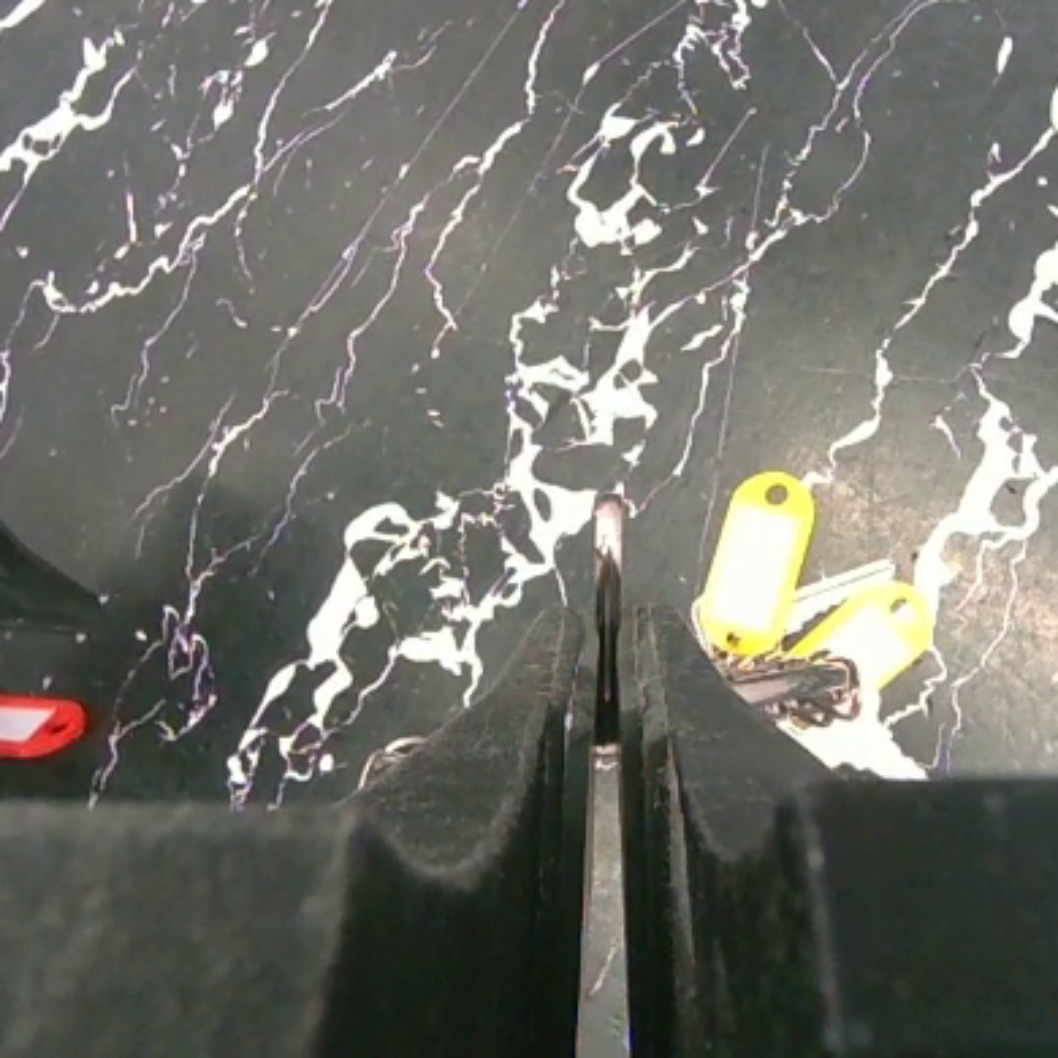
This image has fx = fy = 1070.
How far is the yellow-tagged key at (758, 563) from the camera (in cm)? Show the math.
Physical span ≈ 2.2 cm
Opposite edges: (717, 552), (798, 574)
Span in pixels = √((798 - 717)² + (574 - 552)²) = 84 px
Distance from the camera = focal length × physical span / span in pixels = 1070 × 2.2 / 84 = 28.0 cm
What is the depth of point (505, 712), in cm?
10.2
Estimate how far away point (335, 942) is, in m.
0.035
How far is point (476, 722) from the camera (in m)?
0.100
